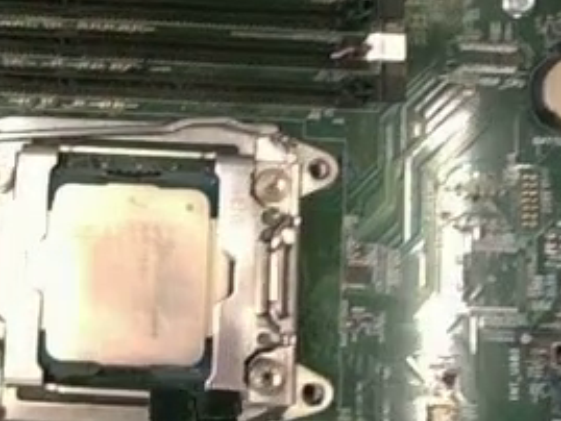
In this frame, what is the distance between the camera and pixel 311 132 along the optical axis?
0.217 m

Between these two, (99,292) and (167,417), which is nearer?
(167,417)

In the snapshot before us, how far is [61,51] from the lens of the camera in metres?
0.203

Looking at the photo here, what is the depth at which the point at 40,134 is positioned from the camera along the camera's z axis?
0.200 metres

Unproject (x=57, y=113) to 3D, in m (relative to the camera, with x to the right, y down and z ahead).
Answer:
(-0.057, -0.024, 0.205)

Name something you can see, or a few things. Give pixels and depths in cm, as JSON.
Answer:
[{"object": "cpu cover", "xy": [11, 224], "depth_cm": 19.8}]

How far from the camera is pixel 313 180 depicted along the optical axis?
216 mm

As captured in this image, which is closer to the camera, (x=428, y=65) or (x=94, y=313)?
(x=94, y=313)

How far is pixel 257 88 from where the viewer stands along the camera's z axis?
21.1 centimetres

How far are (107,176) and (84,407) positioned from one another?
57 millimetres

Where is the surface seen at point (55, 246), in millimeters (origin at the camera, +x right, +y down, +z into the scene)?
(-55, 9, 198)

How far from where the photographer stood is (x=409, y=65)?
0.221 m

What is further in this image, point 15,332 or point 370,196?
point 370,196

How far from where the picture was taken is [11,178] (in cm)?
19.8

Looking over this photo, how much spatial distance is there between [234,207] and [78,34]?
59mm

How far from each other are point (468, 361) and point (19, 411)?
113 mm

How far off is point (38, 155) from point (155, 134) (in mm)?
30

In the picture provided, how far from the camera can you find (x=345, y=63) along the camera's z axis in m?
0.213
